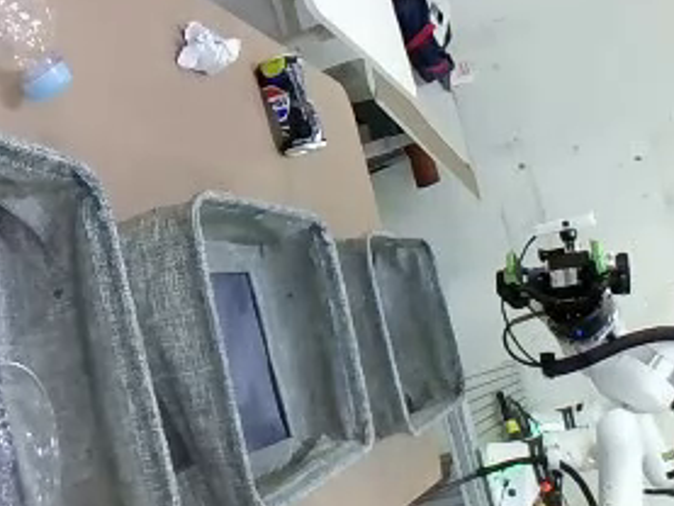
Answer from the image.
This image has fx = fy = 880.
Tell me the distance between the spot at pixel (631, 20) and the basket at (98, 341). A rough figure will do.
About 358 cm, straight-line.
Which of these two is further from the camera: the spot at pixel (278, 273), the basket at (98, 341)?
Farther: the spot at pixel (278, 273)
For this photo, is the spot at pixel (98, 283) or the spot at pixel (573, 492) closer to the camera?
Going with the spot at pixel (98, 283).
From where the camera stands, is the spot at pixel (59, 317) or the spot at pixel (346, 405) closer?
The spot at pixel (59, 317) sits closer.
